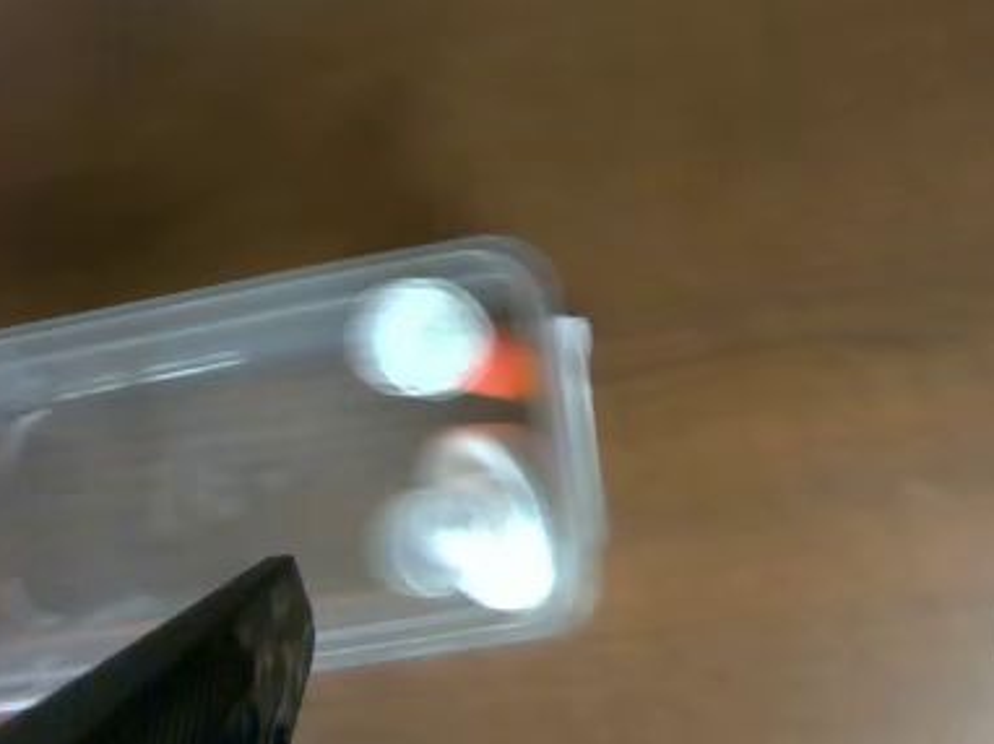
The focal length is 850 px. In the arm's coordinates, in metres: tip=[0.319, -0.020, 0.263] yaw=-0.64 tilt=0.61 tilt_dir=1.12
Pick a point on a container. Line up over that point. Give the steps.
Container: pixel (66, 466)
Spot straight below the gripper: (711, 480)
Gap right in the image ≈ -0.311 m
Gap up in the image ≈ -0.001 m
Image right, in the arm's axes = (cos(yaw), sin(yaw)) = (cos(-0.64), sin(-0.64)) = (0.802, -0.597)
Image up, in the arm's axes = (-sin(yaw), cos(yaw)) = (0.597, 0.802)
Move = gap right · image right + gap up · image up = -0.311 · (0.802, -0.597) + (-0.001) · (0.597, 0.802) = (-0.250, 0.185) m
Goal = tip + move = (0.319, -0.020) + (-0.250, 0.185) = (0.069, 0.165) m
Length of the move = √((-0.250)² + 0.185²) = 0.311 m
Lined up before the move (within 0.02 m)? 0.311 ≥ 0.02, so no
